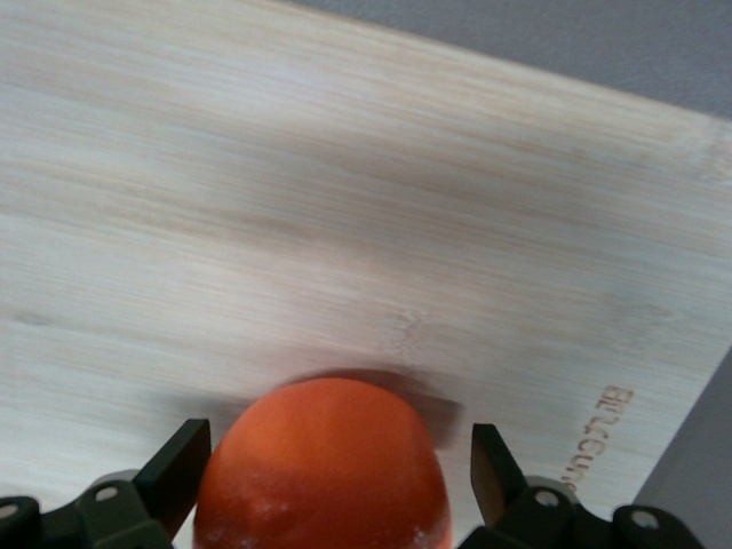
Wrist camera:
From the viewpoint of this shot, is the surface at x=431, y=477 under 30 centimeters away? yes
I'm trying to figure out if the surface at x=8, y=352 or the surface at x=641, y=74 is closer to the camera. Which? The surface at x=641, y=74, I think.
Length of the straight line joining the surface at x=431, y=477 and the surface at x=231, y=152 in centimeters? I get 11 centimeters.
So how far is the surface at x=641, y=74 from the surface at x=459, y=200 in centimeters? Roughly 6 centimeters in a straight line.
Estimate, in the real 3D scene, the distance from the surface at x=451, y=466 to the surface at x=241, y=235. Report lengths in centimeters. 11 centimeters or so.
